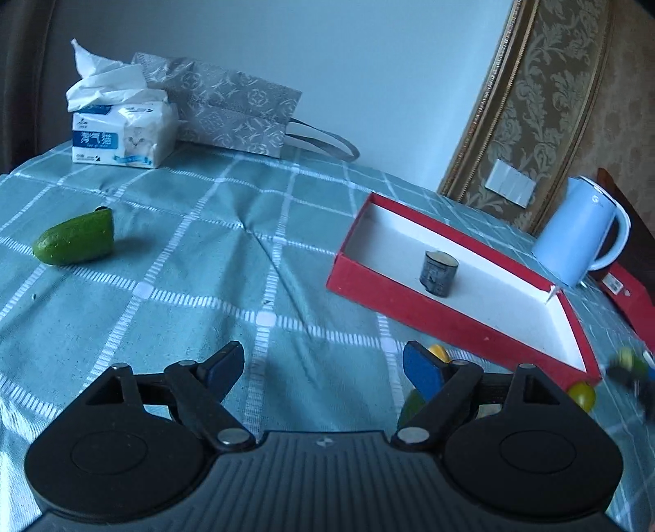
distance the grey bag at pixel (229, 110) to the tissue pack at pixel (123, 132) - 18.5 cm
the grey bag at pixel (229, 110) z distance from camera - 41.5 cm
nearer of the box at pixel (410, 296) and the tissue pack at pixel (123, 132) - the box
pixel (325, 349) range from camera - 19.7 cm
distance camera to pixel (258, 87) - 39.9 cm
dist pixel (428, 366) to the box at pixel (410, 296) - 11.7 cm
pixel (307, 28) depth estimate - 54.7 cm
